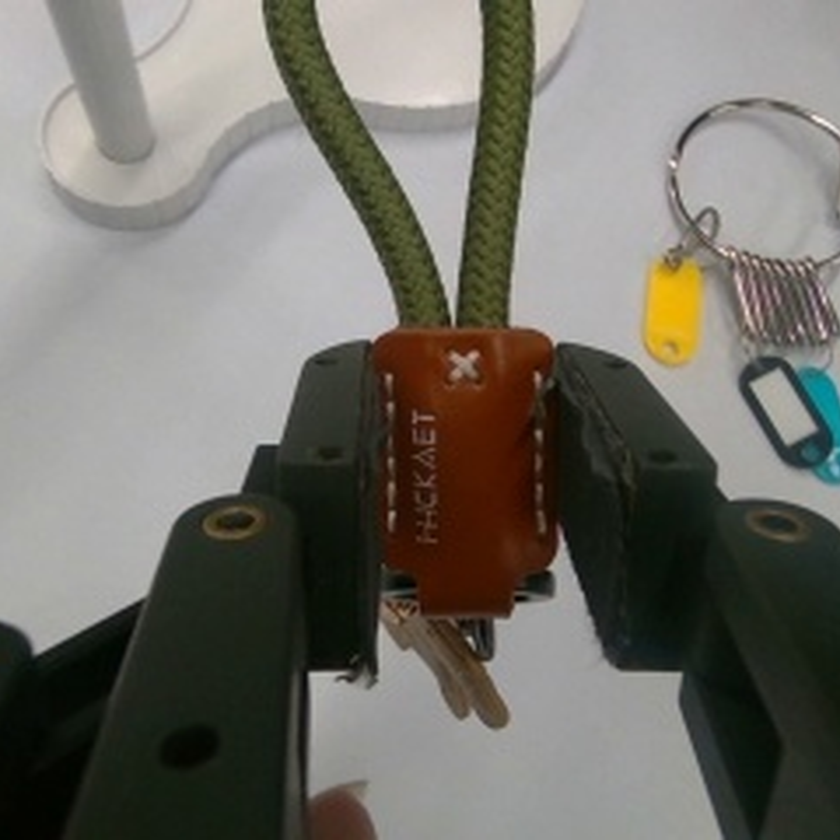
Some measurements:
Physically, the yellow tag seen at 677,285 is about 4.1 cm in length.
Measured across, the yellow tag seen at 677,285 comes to 2.3 cm.
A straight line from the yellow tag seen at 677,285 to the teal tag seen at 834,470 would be 9.6 cm long.
